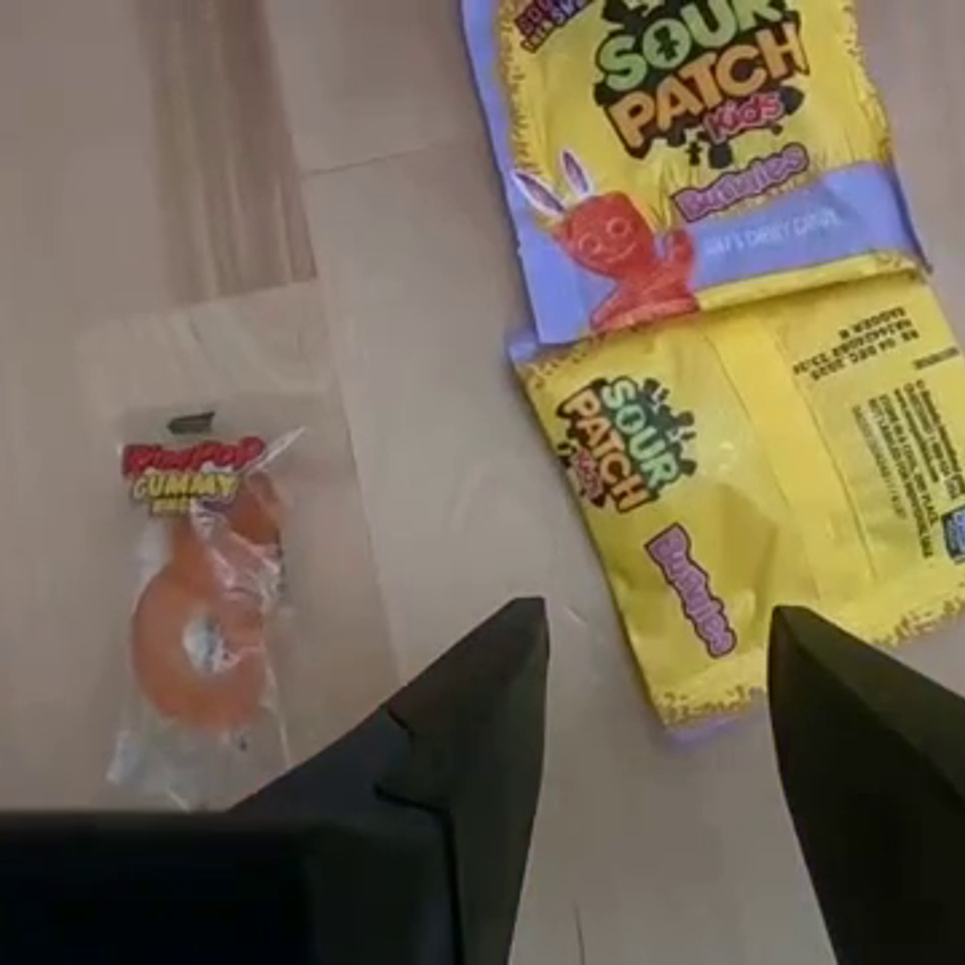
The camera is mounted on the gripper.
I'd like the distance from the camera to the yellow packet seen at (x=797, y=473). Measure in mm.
153
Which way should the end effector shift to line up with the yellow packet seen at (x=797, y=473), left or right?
right
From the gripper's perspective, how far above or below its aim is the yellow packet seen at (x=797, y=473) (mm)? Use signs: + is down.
-4
